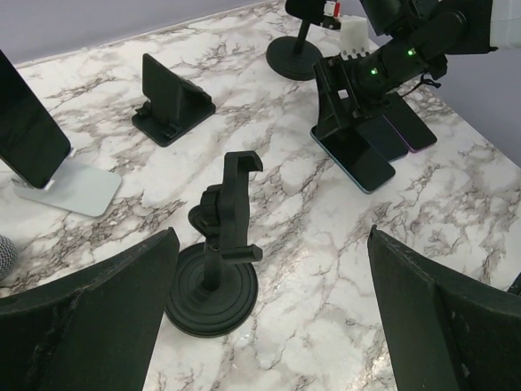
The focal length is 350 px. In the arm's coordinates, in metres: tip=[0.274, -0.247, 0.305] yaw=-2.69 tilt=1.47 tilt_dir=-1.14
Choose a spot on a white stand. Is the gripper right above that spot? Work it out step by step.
White stand: pixel (80, 188)
Spot straight below the gripper: (224, 355)
Error right in the picture ≈ -0.200 m
Error up in the picture ≈ 0.183 m
Picture right, in the arm's axes = (cos(yaw), sin(yaw)) = (cos(-2.69), sin(-2.69)) = (-0.900, -0.436)
Picture up, in the arm's axes = (-sin(yaw), cos(yaw)) = (0.436, -0.900)
Move = error right * picture right + error up * picture up = -0.200 * (-0.900, -0.436) + 0.183 * (0.436, -0.900) = (0.260, -0.078) m
Target = tip + move = (0.274, -0.247) + (0.260, -0.078) = (0.534, -0.325) m
Length of the move = sqrt(0.260^2 + (-0.078)^2) = 0.271 m
Lined up (within 0.02 m)? 0.271 >= 0.02, so no
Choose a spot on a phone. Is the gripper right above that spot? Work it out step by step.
Phone: pixel (34, 146)
Spot straight below the gripper: (224, 355)
Error right in the picture ≈ -0.228 m
Error up in the picture ≈ 0.183 m
Picture right, in the arm's axes = (cos(yaw), sin(yaw)) = (cos(-2.69), sin(-2.69)) = (-0.900, -0.436)
Picture up, in the arm's axes = (-sin(yaw), cos(yaw)) = (0.436, -0.900)
Move = error right * picture right + error up * picture up = -0.228 * (-0.900, -0.436) + 0.183 * (0.436, -0.900) = (0.285, -0.065) m
Target = tip + move = (0.274, -0.247) + (0.285, -0.065) = (0.559, -0.312) m
Length of the move = sqrt(0.285^2 + (-0.065)^2) = 0.292 m
Lined up (within 0.02 m)? 0.292 >= 0.02, so no
